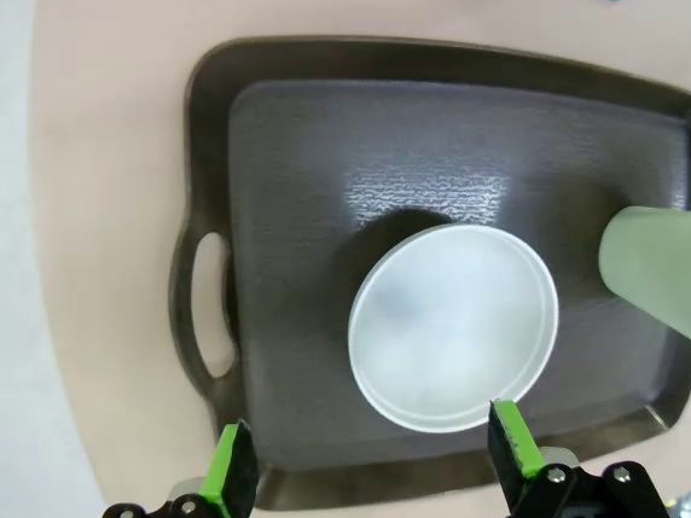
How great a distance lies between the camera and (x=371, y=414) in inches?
11.20

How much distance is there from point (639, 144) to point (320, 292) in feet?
0.877

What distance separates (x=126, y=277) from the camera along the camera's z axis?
0.764 feet

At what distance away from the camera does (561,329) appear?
30.1 centimetres

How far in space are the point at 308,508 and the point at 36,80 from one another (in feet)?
1.080

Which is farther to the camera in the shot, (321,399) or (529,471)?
(321,399)

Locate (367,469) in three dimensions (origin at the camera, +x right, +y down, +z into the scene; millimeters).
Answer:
(17, 153, 294)

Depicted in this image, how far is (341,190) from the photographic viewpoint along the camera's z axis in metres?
0.246

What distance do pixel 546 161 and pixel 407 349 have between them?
0.154m

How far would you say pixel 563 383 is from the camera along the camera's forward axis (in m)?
0.316

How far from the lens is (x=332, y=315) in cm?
26.2

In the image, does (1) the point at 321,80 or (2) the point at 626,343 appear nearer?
(1) the point at 321,80

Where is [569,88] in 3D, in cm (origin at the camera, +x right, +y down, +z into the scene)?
(14.8, -11.3, 24.9)

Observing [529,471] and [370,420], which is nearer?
[529,471]

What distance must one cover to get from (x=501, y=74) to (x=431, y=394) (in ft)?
0.659

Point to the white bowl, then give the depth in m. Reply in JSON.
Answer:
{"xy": [453, 329], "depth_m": 0.262}

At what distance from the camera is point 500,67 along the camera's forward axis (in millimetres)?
232

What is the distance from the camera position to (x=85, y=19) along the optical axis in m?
0.193
